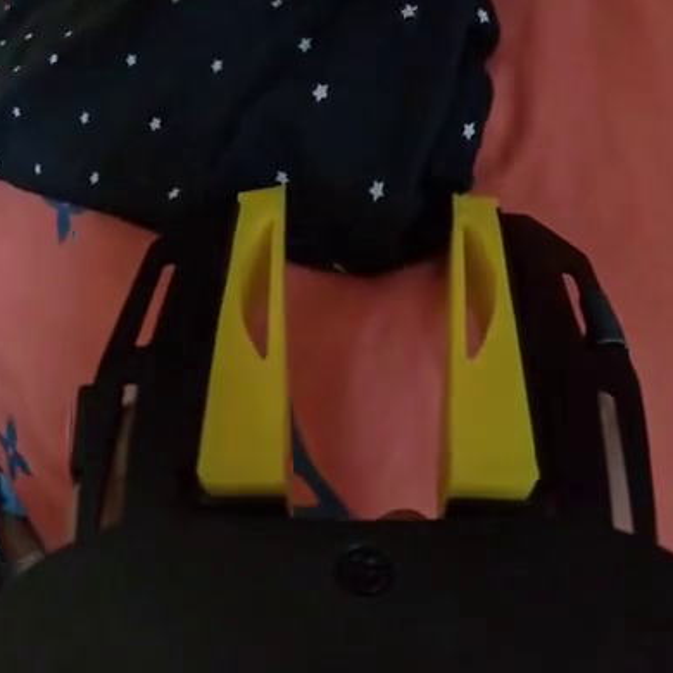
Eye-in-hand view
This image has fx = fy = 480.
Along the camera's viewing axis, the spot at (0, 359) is 28.8 centimeters out.
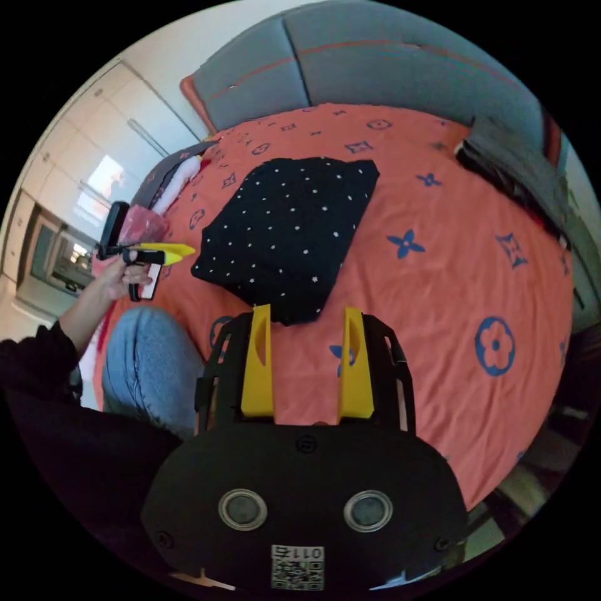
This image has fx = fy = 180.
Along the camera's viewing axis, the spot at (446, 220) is 19.5 centimeters out.
